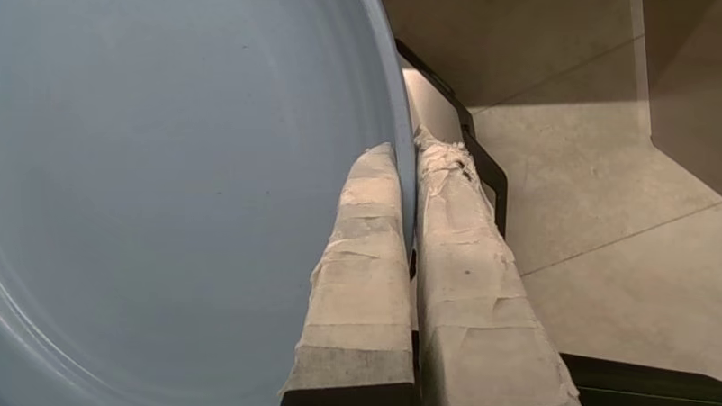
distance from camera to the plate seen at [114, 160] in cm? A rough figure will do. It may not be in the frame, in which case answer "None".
18cm.
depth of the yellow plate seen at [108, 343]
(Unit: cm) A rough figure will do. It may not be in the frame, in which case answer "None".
None
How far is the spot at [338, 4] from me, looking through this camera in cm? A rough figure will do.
14cm.
